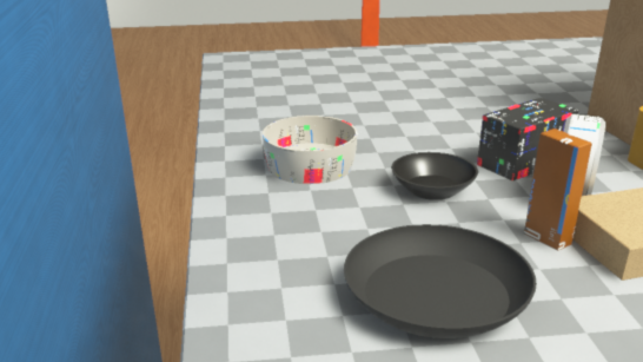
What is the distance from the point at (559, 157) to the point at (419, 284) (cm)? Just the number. 15.9
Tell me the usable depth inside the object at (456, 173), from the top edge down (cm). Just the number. 1.9
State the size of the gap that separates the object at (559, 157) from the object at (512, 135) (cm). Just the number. 10.0
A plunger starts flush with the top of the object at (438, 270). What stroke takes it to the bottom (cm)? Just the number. 2.1
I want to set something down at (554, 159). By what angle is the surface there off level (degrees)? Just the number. 90
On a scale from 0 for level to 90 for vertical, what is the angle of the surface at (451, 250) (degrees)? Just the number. 43
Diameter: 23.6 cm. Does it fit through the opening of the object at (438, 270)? no
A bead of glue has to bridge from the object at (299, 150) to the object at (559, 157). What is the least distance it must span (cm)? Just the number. 19.9
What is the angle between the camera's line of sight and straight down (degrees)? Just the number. 65
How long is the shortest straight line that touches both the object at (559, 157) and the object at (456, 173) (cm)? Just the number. 7.3
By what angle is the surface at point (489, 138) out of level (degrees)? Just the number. 90
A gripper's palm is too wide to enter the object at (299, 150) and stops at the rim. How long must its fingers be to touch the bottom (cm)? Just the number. 3.2
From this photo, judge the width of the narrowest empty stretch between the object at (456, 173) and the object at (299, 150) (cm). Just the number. 4.6
